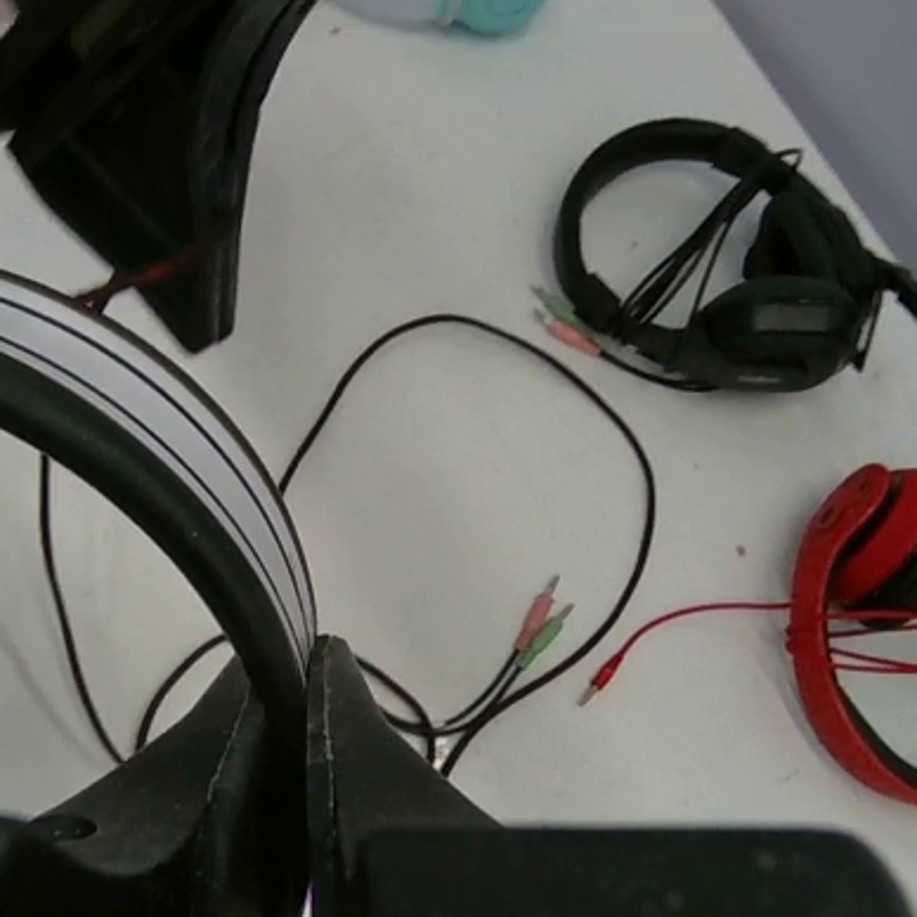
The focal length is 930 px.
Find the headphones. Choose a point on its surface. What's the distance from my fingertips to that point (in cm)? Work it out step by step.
Where the fingertips would meet: at (296, 660), depth: about 14.9 cm
Headphones: at (785, 329), depth: about 50.0 cm
Ahead = object depth - fingertip depth = 50.0 - 14.9 = 35.1 cm
Right of the fingertips: about 25.1 cm
Down from the fingertips: about -14.0 cm
Straight-line distance = sqrt(ahead^2 + right^2 + down^2) = sqrt(35.1^2 + 25.1^2 + (-14.0)^2) = 45.4 cm
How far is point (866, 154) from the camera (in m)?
0.61
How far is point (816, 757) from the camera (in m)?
0.50
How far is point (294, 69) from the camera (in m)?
0.60
